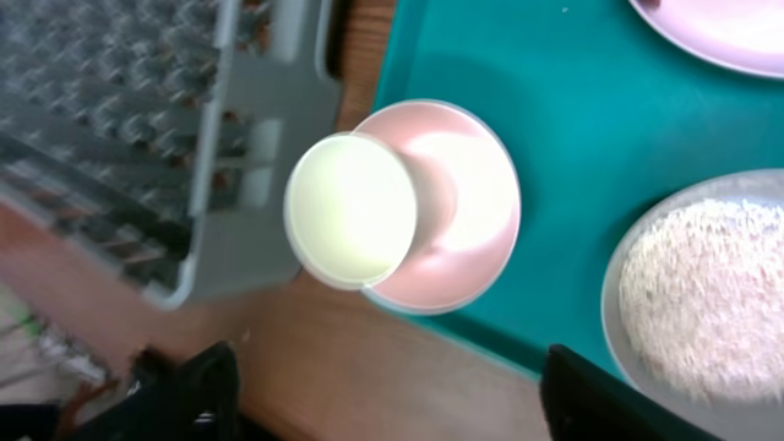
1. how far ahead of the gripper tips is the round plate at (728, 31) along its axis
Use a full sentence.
Counting only the direction the gripper points, the round plate at (728, 31) is ahead of the jaw tips by 5.4in.
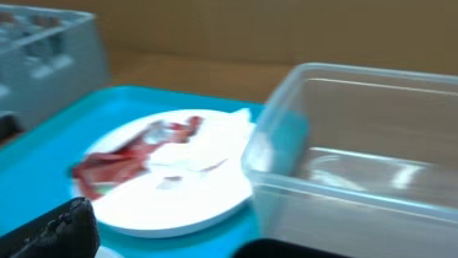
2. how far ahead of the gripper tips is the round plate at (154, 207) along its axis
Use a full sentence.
Counting only the direction the gripper points, the round plate at (154, 207) is ahead of the jaw tips by 7.8in.
